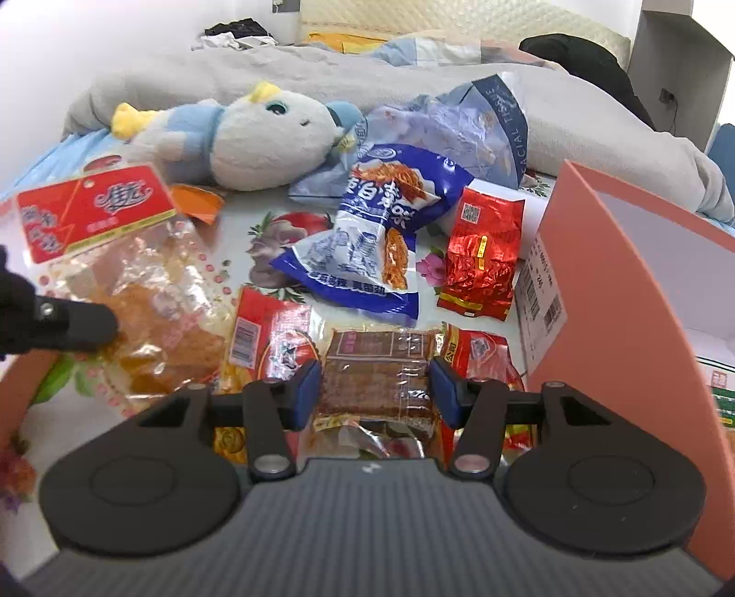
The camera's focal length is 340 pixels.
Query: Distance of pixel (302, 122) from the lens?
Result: Approximately 28.9 cm.
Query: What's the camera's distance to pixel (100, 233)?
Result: 13.1 cm, roughly.
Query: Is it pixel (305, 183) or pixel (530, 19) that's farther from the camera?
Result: pixel (530, 19)
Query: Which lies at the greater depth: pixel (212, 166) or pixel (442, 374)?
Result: Pixel (212, 166) sits farther back.
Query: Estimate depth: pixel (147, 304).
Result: Looks like 13.7 cm.
